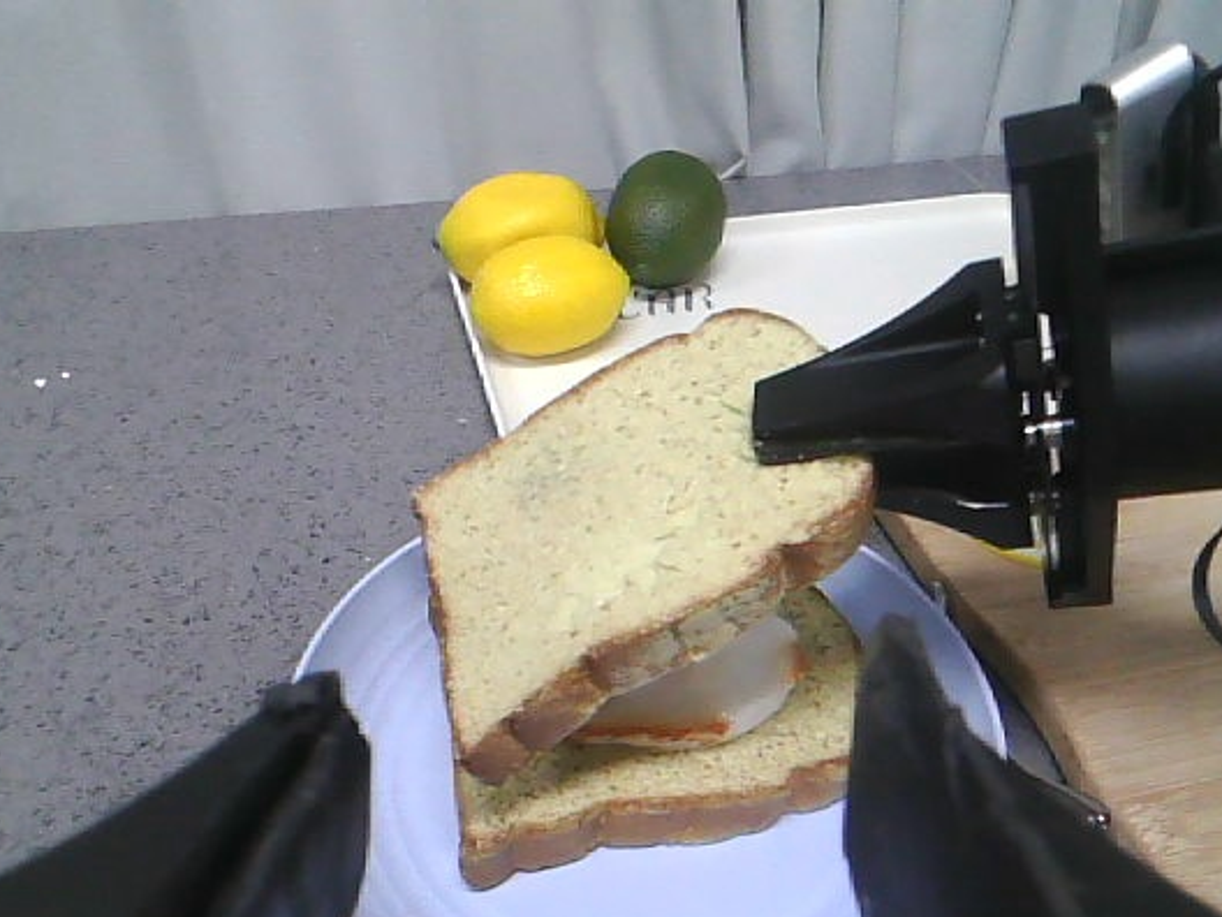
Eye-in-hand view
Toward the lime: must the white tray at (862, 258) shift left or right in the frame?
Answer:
Left
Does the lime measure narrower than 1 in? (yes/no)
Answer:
No
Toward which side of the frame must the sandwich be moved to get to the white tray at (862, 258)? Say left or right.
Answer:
Right
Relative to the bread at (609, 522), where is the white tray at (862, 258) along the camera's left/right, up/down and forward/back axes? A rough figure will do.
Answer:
6 in to the right / 6 in up / 14 in forward
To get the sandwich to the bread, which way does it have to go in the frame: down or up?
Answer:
Up
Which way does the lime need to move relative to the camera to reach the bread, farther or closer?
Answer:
Closer
